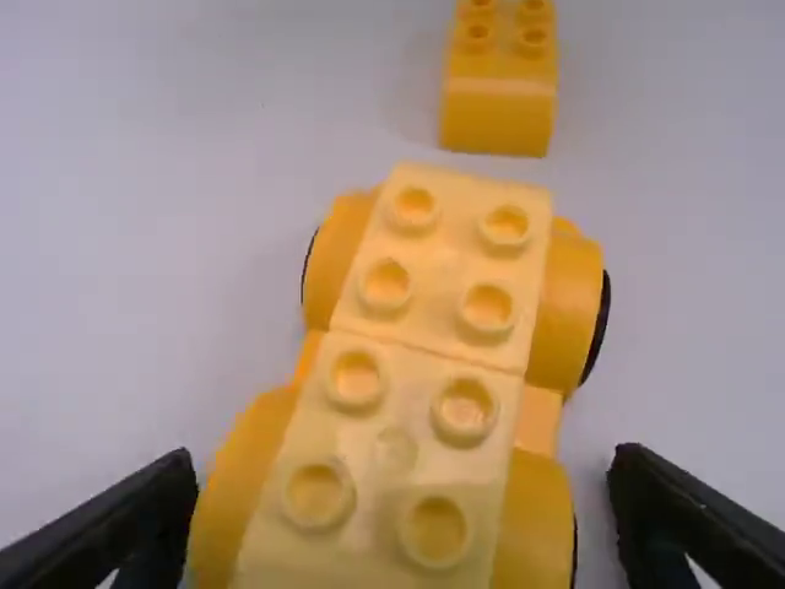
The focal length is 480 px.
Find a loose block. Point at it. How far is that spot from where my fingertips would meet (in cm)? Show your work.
Where the fingertips would meet: at (405, 473), depth: about 9.5 cm
Loose block: at (498, 117), depth: about 13.8 cm
Ahead = object depth - fingertip depth = 13.8 - 9.5 = 4.3 cm
Right of the fingertips: about 2.7 cm
Down from the fingertips: about -8.7 cm
Total distance = sqrt(ahead^2 + right^2 + down^2) = sqrt(4.3^2 + 2.7^2 + (-8.7)^2) = 10.1 cm
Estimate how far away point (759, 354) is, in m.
0.114
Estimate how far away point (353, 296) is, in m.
0.079
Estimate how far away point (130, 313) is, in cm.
12.4
